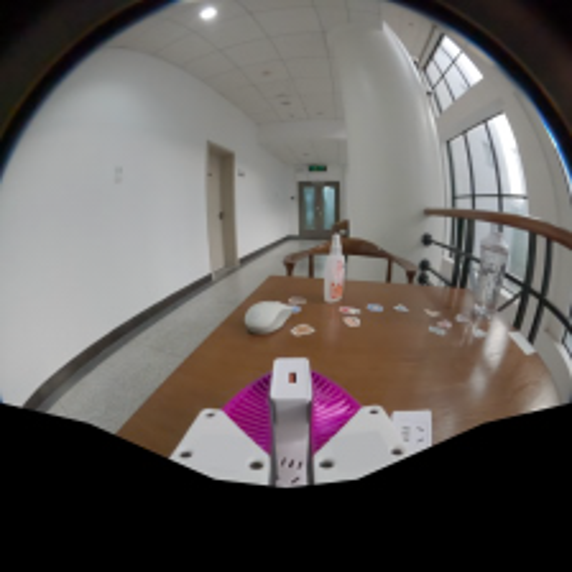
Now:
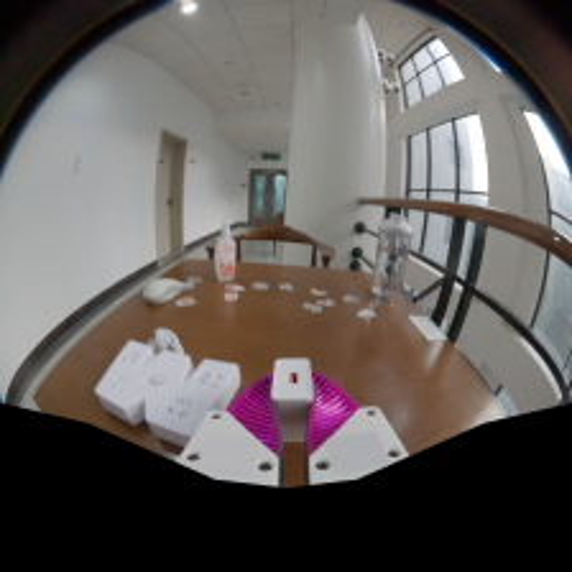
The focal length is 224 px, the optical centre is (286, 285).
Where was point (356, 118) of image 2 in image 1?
[411, 126]
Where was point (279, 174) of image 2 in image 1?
[327, 186]
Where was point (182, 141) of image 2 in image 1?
[229, 154]
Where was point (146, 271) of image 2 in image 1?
[202, 284]
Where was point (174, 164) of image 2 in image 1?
[223, 177]
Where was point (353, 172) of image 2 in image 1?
[416, 181]
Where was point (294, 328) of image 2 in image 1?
[434, 355]
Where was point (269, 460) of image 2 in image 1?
on the gripper
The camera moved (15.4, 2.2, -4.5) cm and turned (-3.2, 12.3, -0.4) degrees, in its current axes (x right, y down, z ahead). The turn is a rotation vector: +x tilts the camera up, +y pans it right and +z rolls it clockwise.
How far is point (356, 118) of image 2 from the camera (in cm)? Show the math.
Match in image 1: (411, 126)
Lens distortion: too large to triangulate
Depth ≈ 129.3 cm
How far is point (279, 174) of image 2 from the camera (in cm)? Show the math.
Match in image 1: (327, 186)
Lens distortion: too large to triangulate
Depth ≈ 679.0 cm
